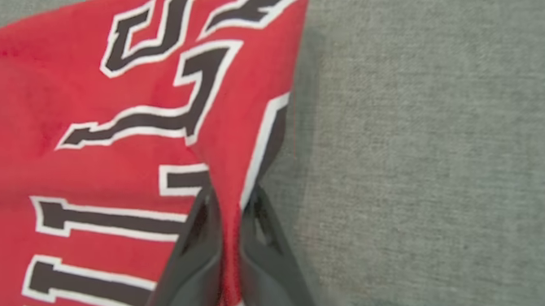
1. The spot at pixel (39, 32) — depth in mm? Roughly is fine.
153
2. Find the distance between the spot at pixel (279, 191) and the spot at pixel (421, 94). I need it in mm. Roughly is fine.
54
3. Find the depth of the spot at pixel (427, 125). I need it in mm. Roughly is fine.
130
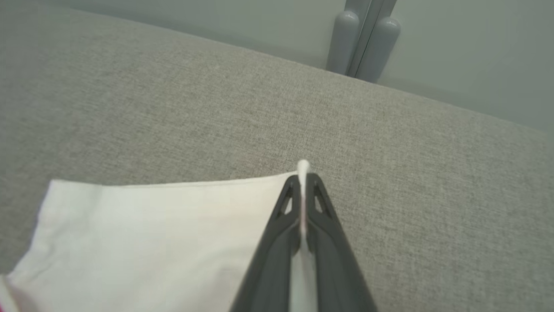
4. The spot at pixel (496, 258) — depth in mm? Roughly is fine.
119
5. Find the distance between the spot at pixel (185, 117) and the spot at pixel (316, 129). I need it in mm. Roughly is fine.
81
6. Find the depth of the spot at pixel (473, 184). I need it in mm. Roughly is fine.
141
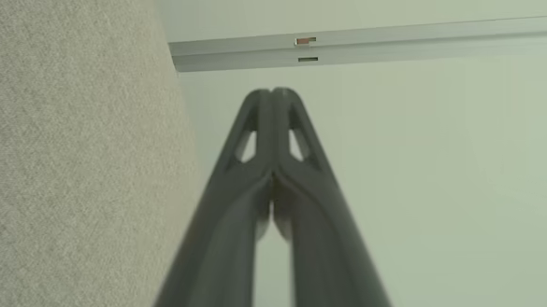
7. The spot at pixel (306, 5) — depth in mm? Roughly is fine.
697
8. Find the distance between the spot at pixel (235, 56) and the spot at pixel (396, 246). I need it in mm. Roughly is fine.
618
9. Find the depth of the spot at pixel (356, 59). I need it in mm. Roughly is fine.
763
